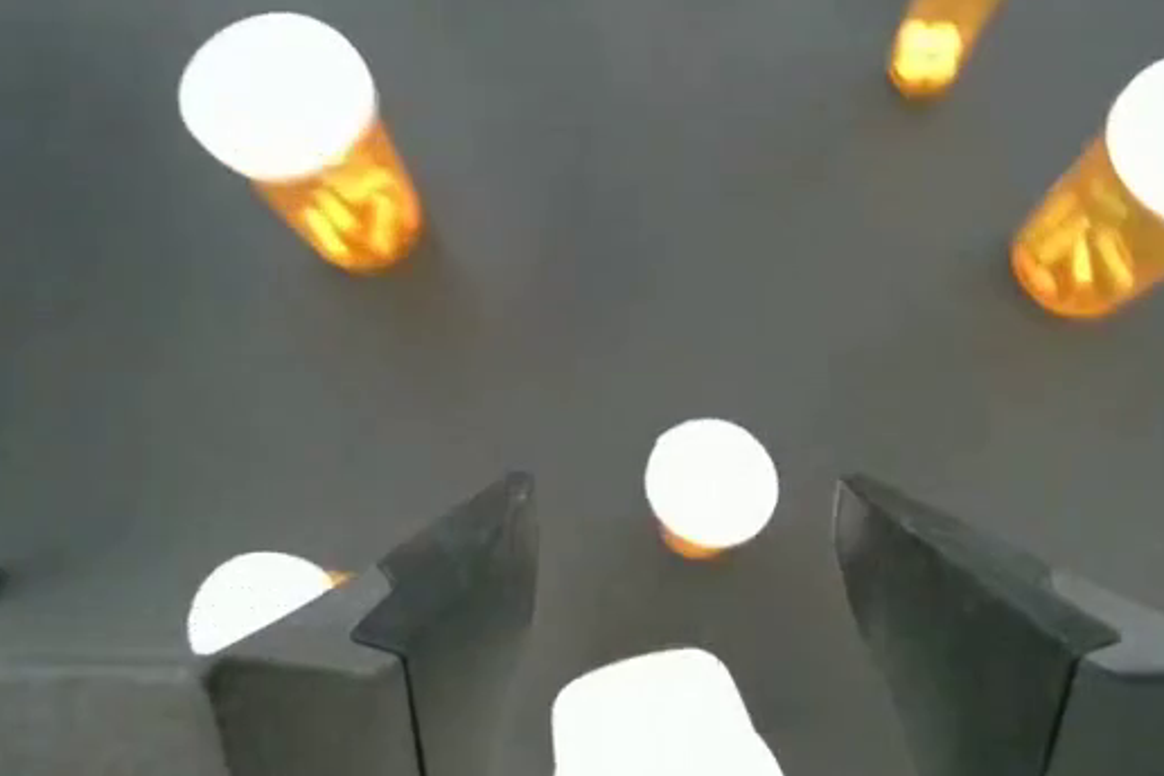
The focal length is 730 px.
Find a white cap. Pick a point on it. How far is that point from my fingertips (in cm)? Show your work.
Where the fingertips would meet: at (685, 517), depth ≈ 11.0 cm
White cap: at (278, 89), depth ≈ 18.8 cm
Forward = object depth − fingertip depth = 18.8 − 11.0 = 7.8 cm
Right of the fingertips ≈ -9.8 cm
Down from the fingertips ≈ -9.7 cm
Total distance = √(forward² + right² + down²) = √(7.8² + (-9.8)² + (-9.7)²) = 15.8 cm
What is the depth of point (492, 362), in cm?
23.5
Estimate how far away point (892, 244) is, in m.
0.243
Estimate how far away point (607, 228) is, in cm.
24.9
